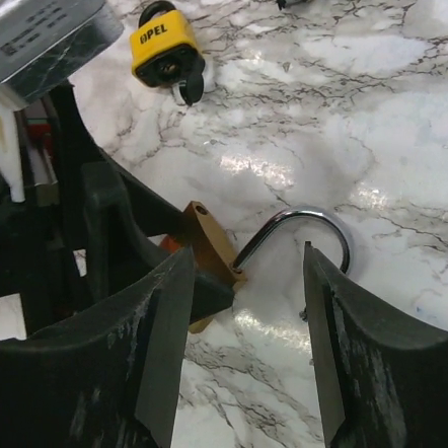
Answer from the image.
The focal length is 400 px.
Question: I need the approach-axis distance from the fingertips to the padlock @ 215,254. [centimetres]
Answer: 4.4 cm

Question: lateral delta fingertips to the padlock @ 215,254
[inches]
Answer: 0.8 in to the left

